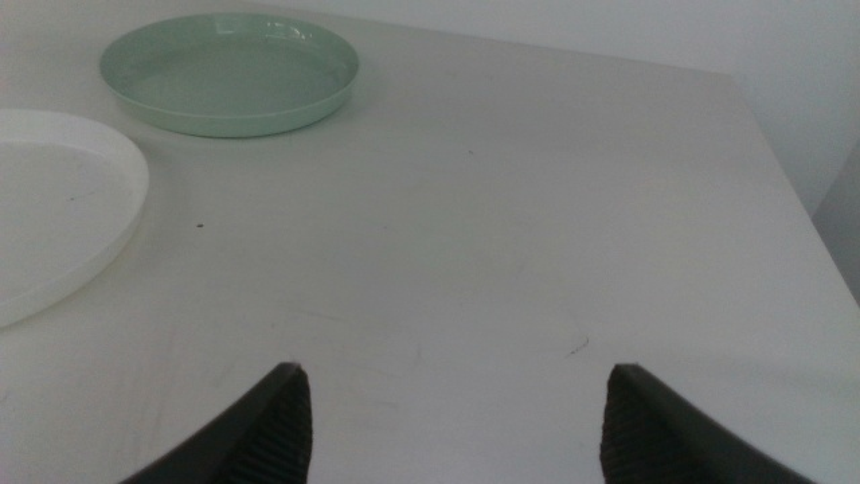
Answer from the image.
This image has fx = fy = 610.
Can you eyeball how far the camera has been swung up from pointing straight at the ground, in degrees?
51°
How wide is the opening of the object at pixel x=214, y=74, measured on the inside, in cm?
17.5 cm
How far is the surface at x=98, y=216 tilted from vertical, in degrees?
89°
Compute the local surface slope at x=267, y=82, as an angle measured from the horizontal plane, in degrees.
1°
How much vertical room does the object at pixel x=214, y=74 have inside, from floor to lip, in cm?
1.8 cm
